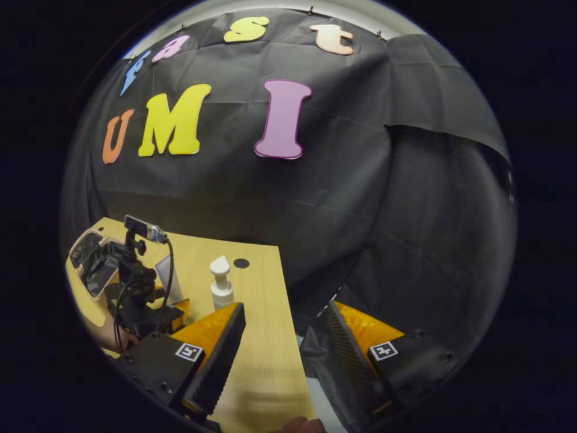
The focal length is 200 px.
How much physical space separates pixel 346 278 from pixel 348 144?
76.0 centimetres

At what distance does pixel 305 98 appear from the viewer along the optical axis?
0.619m

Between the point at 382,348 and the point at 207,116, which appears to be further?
the point at 207,116

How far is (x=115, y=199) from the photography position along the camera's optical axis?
663 millimetres

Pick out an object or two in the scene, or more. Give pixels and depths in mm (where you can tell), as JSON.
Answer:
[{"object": "open suitcase", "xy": [92, 258]}, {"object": "pump bottle", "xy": [221, 286], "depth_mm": 320}]

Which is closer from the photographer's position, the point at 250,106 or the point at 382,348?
the point at 382,348

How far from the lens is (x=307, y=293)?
0.991 meters

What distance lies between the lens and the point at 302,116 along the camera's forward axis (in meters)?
0.643

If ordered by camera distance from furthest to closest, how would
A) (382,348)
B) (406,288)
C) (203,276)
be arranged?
(406,288)
(203,276)
(382,348)

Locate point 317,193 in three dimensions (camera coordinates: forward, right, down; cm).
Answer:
(77.4, 11.5, -10.3)

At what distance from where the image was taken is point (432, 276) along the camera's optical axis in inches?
22.77

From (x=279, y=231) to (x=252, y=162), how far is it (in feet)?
1.072

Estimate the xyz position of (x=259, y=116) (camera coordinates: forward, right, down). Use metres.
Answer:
(0.617, -0.098, -0.403)

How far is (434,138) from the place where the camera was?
0.579 metres

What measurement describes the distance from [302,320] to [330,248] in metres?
0.611

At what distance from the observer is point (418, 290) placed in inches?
24.51

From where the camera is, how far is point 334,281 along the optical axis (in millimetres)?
990

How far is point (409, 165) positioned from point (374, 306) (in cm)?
75.3
